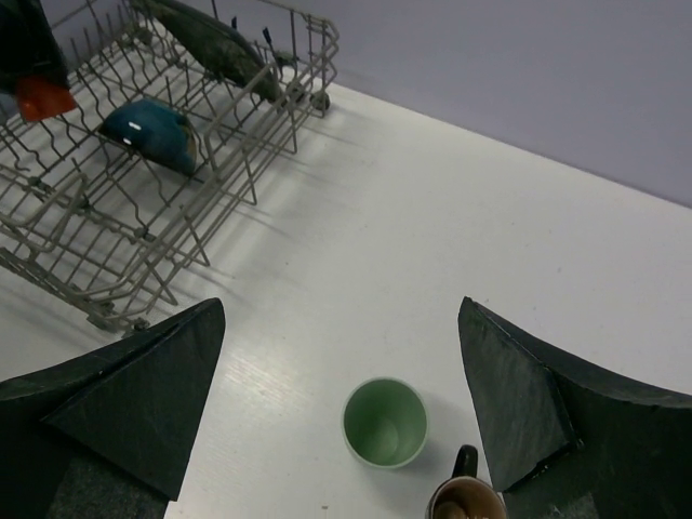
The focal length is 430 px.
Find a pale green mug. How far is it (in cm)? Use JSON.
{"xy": [386, 423], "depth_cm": 46.7}
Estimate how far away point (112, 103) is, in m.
0.712
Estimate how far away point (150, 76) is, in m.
0.754
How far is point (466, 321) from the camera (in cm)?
13.8
